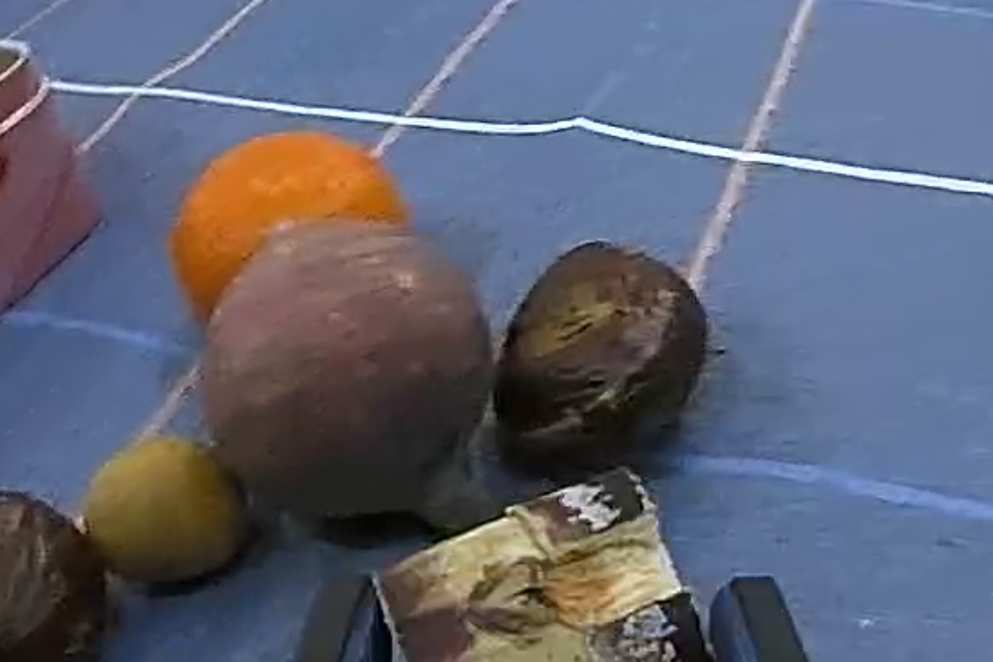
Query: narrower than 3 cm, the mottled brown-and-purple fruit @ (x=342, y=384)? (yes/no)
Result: no
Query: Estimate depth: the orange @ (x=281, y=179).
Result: 20.6 cm
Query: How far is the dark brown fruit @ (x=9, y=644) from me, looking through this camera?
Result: 14.8 cm
